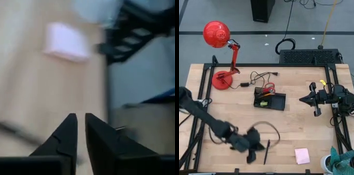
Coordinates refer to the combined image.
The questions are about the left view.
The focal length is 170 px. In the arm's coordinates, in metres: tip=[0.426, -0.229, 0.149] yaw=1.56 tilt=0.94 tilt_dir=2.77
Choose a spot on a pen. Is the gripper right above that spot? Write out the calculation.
Pen: pixel (13, 134)
Going straight down, the gripper lands at: (23, 152)
Gap right in the picture ≈ -0.017 m
Gap up in the picture ≈ 0.023 m
Picture right, in the arm's axes = (cos(yaw), sin(yaw)) = (cos(1.56), sin(1.56)) = (0.011, 1.000)
Picture up, in the arm's axes = (-sin(yaw), cos(yaw)) = (-1.000, 0.011)
Move = gap right × picture right + gap up × picture up = -0.017 × (0.011, 1.000) + 0.023 × (-1.000, 0.011) = (-0.023, -0.017) m
Target = tip + move = (0.426, -0.229) + (-0.023, -0.017) = (0.403, -0.246) m
Distance to move = √((-0.023)² + (-0.017)²) = 0.029 m
Lined up (within 0.02 m)? 0.029 ≥ 0.02, so no
